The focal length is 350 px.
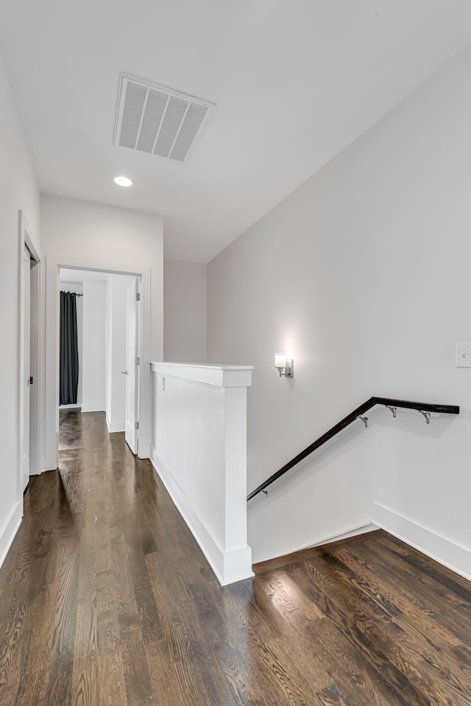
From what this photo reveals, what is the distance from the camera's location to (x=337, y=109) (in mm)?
2146

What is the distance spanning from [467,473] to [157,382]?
2.54 metres

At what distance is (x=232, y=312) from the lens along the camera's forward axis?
14.8 feet

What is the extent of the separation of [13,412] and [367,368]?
2.23m

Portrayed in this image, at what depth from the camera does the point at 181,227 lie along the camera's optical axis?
4.12m

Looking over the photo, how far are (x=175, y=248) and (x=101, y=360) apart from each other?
131 inches

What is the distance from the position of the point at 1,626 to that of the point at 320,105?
9.86 ft

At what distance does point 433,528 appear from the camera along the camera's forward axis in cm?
186

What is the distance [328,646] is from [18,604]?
125 cm

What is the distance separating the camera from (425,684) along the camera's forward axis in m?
1.09

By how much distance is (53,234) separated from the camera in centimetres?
328

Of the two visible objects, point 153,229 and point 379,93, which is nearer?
point 379,93

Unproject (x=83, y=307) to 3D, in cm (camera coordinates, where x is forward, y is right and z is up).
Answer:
(689, -298, 89)

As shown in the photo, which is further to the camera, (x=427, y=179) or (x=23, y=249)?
(x=23, y=249)

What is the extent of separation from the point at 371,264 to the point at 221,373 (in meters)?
1.31

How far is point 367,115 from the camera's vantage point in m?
2.20

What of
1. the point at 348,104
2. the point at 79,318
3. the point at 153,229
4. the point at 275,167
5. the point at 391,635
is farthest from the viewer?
the point at 79,318

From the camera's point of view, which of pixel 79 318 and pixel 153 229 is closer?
pixel 153 229

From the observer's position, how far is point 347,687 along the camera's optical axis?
1.08 metres

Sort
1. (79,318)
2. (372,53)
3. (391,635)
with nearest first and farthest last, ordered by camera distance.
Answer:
1. (391,635)
2. (372,53)
3. (79,318)

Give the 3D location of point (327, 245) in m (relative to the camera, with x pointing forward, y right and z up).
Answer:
(2.72, 0.71, 0.83)

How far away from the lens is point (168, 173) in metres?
2.91

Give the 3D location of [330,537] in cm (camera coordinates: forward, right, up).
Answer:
(251, 68, -131)
